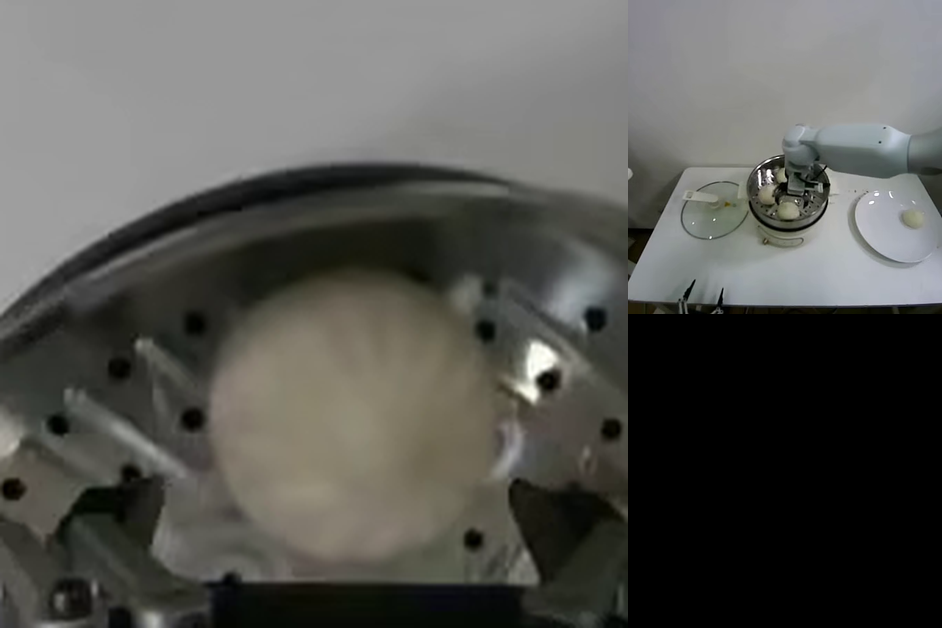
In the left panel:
Question: Distance of the point at 315,12 from the lens? Reply in plain English.
Answer: About 14.9 in from the camera.

Question: Camera-wise, the point at 157,370 or the point at 1,232, which is closer? Reply in plain English.
Answer: The point at 157,370, I think.

Question: How much distance lies between the point at 315,12 and the point at 106,409, point to point? Reply in plain English.
Answer: Close to 8.0 in.

Question: Please give distance of the point at 98,212 from the point at 48,215. Reply in plain English.
Answer: Around 0.8 in, point to point.

